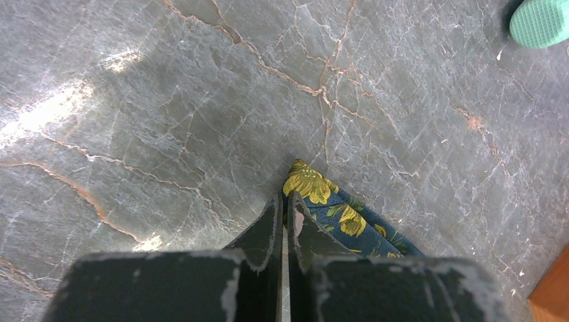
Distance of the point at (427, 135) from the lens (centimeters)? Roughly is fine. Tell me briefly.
Roughly 22 centimetres.

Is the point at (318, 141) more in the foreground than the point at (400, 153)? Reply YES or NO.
YES

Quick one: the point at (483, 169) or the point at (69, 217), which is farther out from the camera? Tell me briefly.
The point at (483, 169) is further away.

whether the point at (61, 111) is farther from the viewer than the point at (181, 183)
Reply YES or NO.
NO

